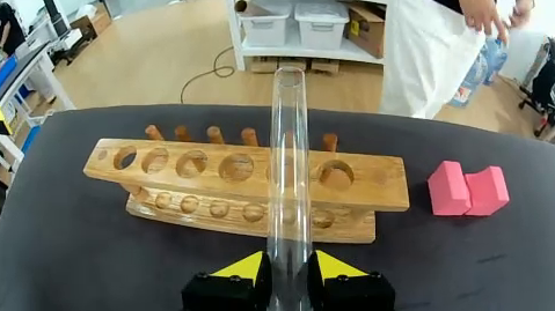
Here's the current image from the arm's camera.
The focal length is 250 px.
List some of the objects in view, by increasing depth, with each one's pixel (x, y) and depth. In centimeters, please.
wooden test tube rack: [214, 186]; 13.8 cm
pink block: [488, 189]; 19.3 cm
pink block: [447, 187]; 19.6 cm
white plastic bin: [321, 24]; 121.1 cm
cardboard box: [365, 29]; 124.8 cm
white shelf: [293, 47]; 137.3 cm
cardboard box: [330, 66]; 146.1 cm
cardboard box: [300, 64]; 149.4 cm
cardboard box: [265, 65]; 150.9 cm

